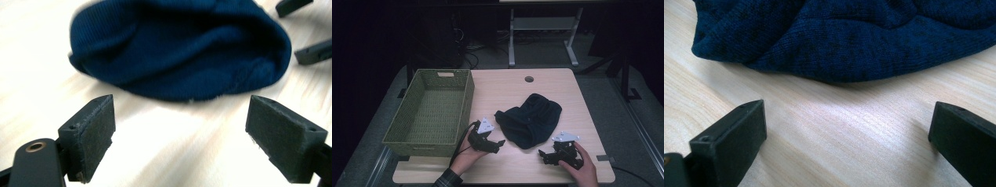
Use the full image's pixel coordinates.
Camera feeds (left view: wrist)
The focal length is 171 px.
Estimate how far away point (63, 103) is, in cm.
17.0
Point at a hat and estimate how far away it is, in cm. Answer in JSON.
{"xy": [180, 51], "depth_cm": 17.1}
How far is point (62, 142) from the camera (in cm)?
6.5
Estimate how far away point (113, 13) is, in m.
0.143
